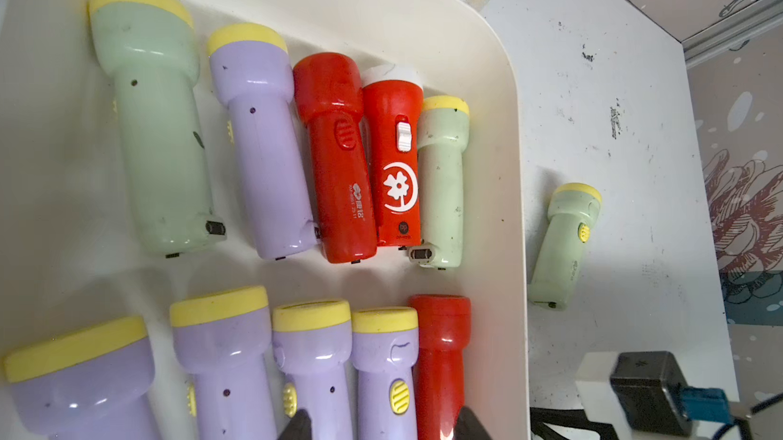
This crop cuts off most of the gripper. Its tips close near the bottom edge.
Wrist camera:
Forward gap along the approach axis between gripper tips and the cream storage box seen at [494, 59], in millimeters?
201 mm.
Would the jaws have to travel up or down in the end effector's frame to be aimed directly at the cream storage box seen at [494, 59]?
Up.
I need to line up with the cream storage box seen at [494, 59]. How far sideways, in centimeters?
8.2 cm to the right.
